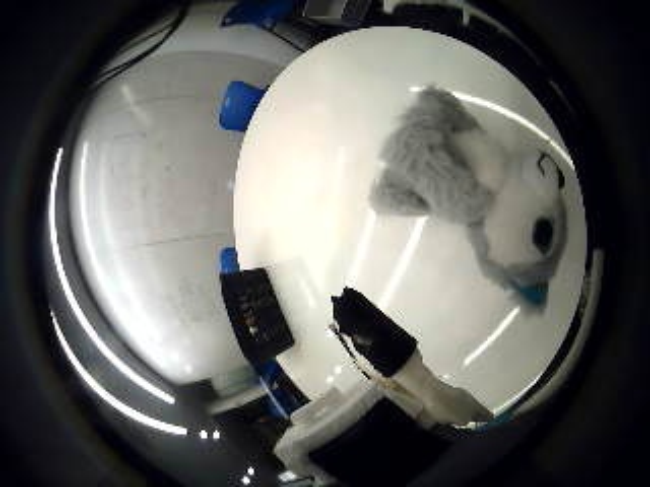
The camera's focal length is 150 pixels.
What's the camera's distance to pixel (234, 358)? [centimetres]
Roughly 271.6 centimetres from the viewpoint.
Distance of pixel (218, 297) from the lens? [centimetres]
It's 200.2 centimetres away.
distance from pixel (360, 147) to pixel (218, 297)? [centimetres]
The distance is about 267.9 centimetres.
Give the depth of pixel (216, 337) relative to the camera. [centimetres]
Roughly 220.7 centimetres.
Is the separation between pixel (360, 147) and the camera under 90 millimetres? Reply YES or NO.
NO
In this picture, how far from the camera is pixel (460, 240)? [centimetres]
Looks like 10.0 centimetres.
